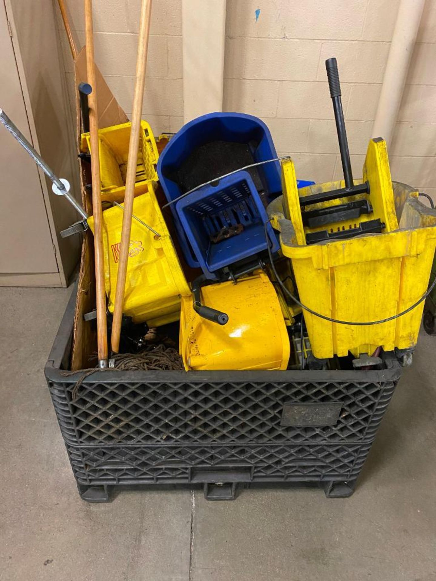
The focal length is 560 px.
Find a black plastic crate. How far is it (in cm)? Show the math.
Location: (217, 423)
Edge pixels: (60, 423), (377, 426)
Apparent size = √((377 - 60)² + (426 - 423)²) = 317 px
Real size ≈ 94.5 cm
Depth = focal length · real size / apparent size = 560 · 94.5 / 317 = 166.9 cm
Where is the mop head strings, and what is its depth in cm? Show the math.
Location: (135, 364)
Edge pixels: (62, 375), (178, 354)
Apparent size = √((178 - 62)² + (375 - 354)²) = 118 px
Real size ≈ 37.1 cm
Depth = focal length · real size / apparent size = 560 · 37.1 / 118 = 176.1 cm
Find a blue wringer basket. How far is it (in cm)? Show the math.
Location: (225, 222)
Edge pixels: (208, 277), (242, 171)
Apparent size = √((242 - 208)² + (277 - 171)²) = 111 px
Real size ≈ 35.6 cm
Depth = focal length · real size / apparent size = 560 · 35.6 / 111 = 179.6 cm
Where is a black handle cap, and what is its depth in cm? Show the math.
Location: (333, 77)
Edge pixels: (331, 58), (335, 96)
Apparent size = √((335 - 331)² + (96 - 58)²) = 38 px
Real size ≈ 11.9 cm
Depth = focal length · real size / apparent size = 560 · 11.9 / 38 = 175.4 cm
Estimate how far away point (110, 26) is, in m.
2.33
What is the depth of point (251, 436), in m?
1.69
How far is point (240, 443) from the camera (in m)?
1.70
